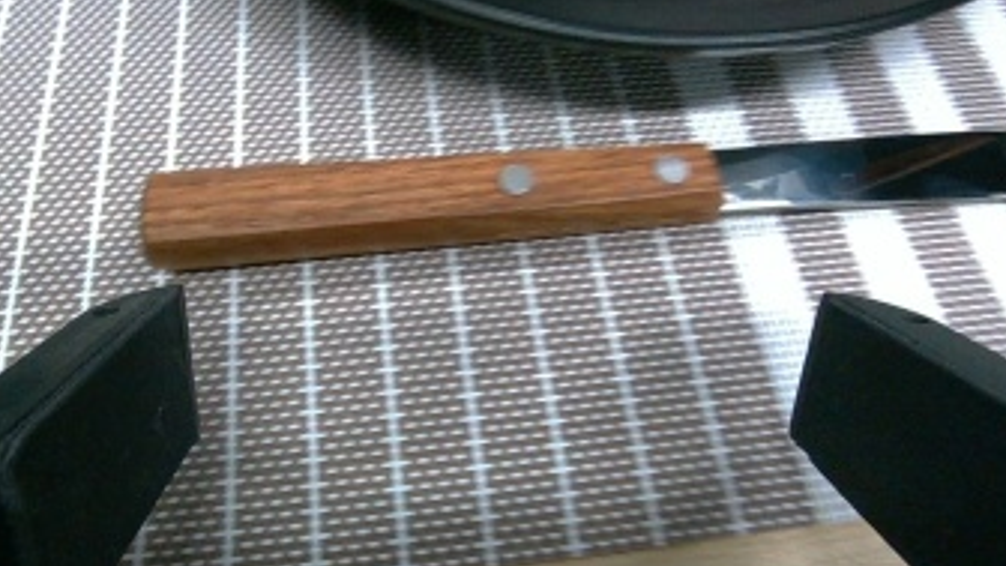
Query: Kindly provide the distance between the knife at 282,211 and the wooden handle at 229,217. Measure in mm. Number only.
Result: 9
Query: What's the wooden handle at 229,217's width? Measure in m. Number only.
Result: 0.014
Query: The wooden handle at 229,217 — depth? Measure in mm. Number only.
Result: 104
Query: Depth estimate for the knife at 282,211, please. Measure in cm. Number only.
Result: 10.5
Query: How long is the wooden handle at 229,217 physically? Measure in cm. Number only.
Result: 9.6
